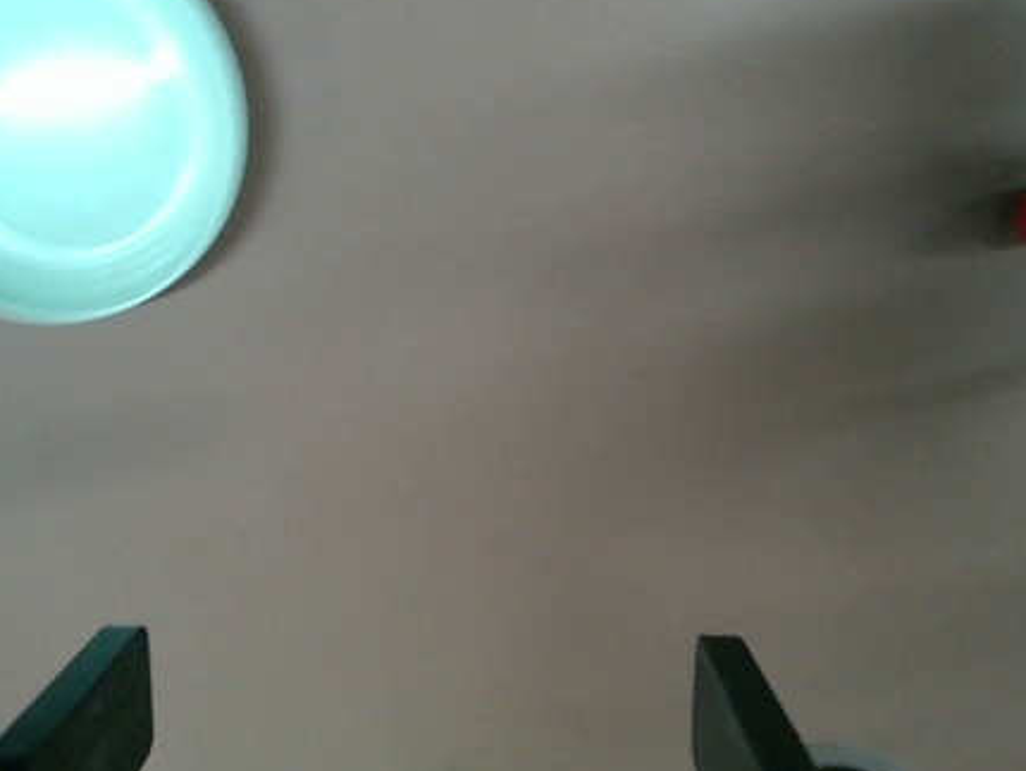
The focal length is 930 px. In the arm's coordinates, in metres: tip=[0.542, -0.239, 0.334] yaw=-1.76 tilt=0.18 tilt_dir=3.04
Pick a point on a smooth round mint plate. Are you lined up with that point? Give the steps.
Smooth round mint plate: pixel (32, 101)
Where the gripper would land: (450, 286)
Offset right in the image: about -0.204 m
Offset up in the image: about 0.101 m
Image right, in the arm's axes = (cos(yaw), sin(yaw)) = (cos(-1.76), sin(-1.76)) = (-0.188, -0.982)
Image up, in the arm's axes = (-sin(yaw), cos(yaw)) = (0.982, -0.188)
Move = offset right * image right + offset up * image up = -0.204 * (-0.188, -0.982) + 0.101 * (0.982, -0.188) = (0.138, 0.181) m
Goal = tip + move = (0.542, -0.239) + (0.138, 0.181) = (0.680, -0.058) m
Length of the move = sqrt(0.138^2 + 0.181^2) = 0.228 m
Lined up (within 0.02 m)? 0.228 >= 0.02, so no
